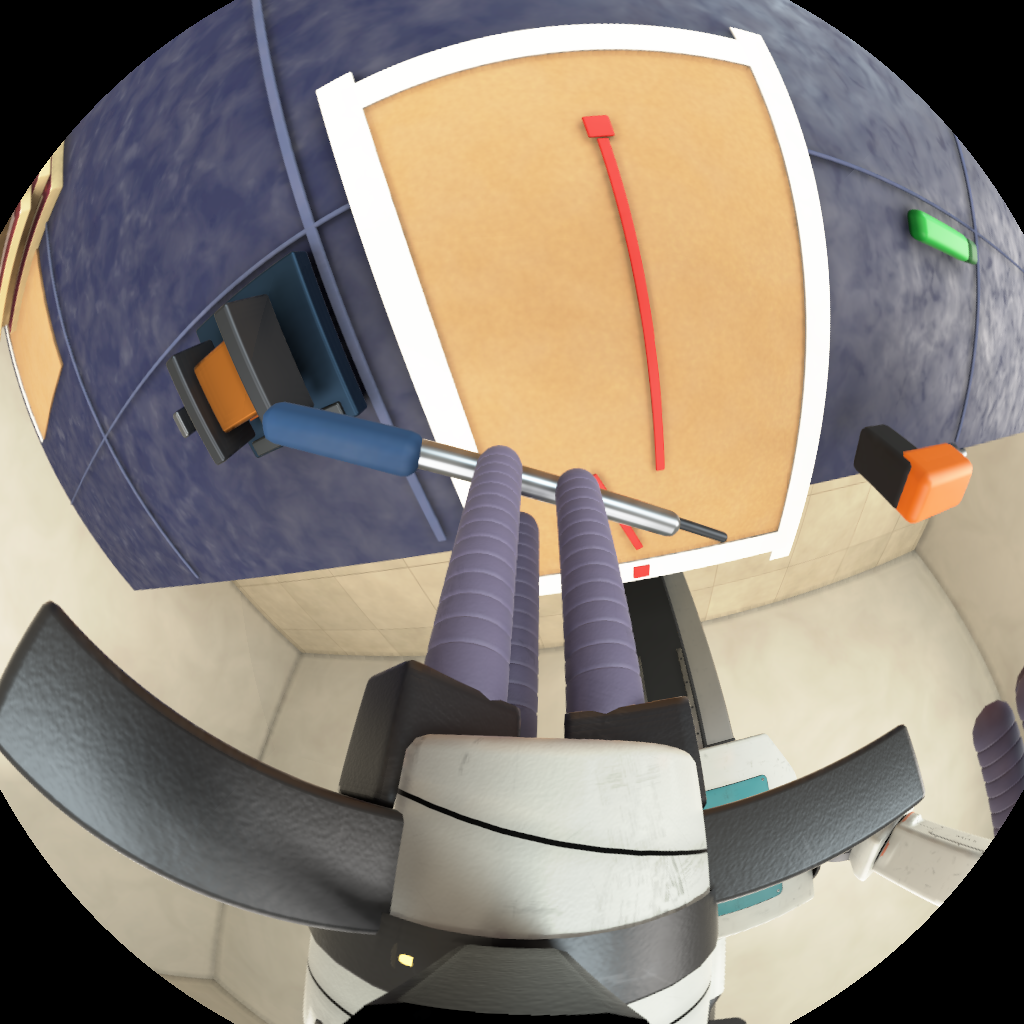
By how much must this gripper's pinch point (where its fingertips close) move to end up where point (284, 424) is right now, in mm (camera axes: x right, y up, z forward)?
(-94, 23, -30)

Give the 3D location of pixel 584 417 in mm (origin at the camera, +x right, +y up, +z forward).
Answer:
(55, 71, 255)

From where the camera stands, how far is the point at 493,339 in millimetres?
223

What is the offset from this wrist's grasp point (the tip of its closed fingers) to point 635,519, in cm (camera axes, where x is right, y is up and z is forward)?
(4.1, -1.3, -0.7)

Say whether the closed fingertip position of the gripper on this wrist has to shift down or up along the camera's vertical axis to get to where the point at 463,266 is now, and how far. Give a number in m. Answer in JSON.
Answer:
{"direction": "up", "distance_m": 0.152}

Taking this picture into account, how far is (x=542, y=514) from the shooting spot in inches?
12.33

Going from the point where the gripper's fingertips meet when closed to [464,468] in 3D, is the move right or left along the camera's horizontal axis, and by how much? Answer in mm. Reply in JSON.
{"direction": "left", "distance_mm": 25}

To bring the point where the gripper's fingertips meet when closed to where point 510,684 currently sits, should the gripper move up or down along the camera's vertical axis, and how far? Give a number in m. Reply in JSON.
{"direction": "down", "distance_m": 0.055}

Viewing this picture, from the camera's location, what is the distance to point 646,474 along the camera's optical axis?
28.1 cm

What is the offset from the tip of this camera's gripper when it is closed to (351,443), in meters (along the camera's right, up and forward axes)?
(-0.065, 0.014, -0.026)

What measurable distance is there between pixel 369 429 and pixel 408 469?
0.021 meters

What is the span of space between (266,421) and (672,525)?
0.553 ft

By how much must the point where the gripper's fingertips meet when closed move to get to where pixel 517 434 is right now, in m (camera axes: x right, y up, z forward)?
(-0.004, 0.050, 0.127)

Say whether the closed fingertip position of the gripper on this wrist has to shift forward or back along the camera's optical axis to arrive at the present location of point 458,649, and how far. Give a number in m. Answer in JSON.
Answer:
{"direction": "back", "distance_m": 0.081}

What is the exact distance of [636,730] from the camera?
5.2 cm

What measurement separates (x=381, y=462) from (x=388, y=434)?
0.010 meters

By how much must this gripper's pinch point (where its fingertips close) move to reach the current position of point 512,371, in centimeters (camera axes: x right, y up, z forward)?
(-0.8, 9.0, 9.7)

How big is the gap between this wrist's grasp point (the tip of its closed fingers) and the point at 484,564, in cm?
6.9

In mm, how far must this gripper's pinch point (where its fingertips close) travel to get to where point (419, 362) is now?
154

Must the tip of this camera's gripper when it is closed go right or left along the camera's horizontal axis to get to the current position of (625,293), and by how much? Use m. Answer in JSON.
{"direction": "right", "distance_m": 0.068}
